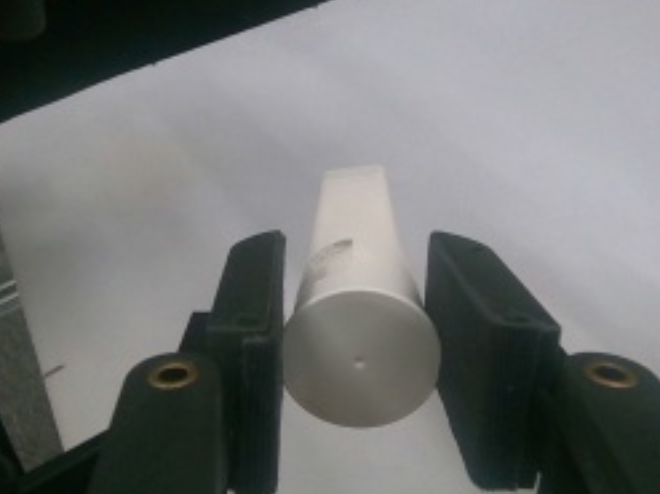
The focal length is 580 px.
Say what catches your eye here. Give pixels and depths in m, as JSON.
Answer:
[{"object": "white tube", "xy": [356, 311], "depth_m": 0.083}]

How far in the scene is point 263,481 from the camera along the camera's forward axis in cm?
7.7

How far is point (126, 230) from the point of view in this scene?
0.922 ft

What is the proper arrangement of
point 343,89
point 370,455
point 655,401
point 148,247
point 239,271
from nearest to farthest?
point 655,401 → point 239,271 → point 370,455 → point 148,247 → point 343,89

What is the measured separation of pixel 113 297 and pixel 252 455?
7.78 inches

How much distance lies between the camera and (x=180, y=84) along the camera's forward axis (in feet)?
1.207

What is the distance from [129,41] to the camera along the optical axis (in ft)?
2.152

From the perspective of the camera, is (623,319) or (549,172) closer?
(623,319)

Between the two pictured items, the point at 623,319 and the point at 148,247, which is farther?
the point at 148,247

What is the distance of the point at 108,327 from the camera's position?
0.796 feet

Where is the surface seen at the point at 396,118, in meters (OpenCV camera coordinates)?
(0.037, -0.072, 0.327)

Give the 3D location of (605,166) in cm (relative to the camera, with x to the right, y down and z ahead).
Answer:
(13.3, -3.9, 28.9)

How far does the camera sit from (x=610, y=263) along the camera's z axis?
248 millimetres

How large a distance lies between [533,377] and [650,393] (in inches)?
0.51

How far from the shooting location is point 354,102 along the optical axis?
13.40 inches

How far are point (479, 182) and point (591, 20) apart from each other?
181 mm

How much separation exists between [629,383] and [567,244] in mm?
200

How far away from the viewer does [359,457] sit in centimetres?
19.8
